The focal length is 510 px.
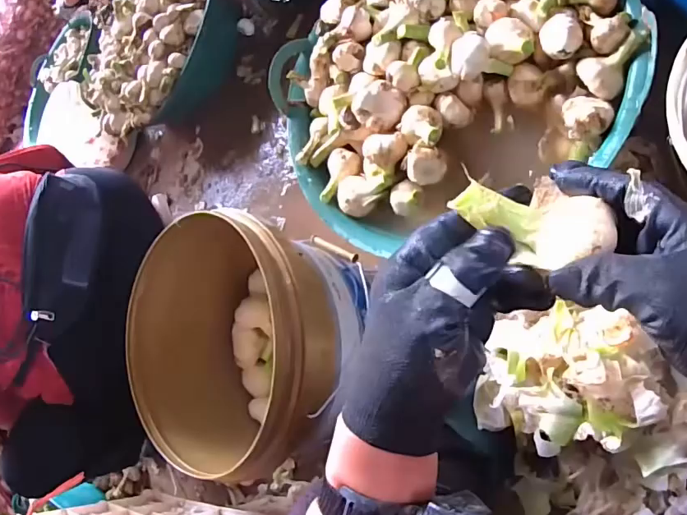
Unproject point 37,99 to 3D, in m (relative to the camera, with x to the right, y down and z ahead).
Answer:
(-1.127, -0.545, 1.492)

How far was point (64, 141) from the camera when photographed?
1.153 metres

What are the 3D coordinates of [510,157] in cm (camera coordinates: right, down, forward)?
(21.4, -13.4, 63.0)

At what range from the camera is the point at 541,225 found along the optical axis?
0.257 metres

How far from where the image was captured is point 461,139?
0.666 m

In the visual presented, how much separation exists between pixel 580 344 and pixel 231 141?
0.886 metres

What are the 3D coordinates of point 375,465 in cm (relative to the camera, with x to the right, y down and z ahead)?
(1.3, 11.5, 26.7)

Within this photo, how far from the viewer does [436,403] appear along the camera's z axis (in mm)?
268

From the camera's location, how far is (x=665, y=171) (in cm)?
62.0

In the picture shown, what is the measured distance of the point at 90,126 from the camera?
1.177 meters

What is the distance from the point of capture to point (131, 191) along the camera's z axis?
2.754 feet

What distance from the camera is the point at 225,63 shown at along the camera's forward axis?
1160 millimetres

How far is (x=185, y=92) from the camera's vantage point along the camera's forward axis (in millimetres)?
1256

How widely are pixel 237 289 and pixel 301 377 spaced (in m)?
0.276
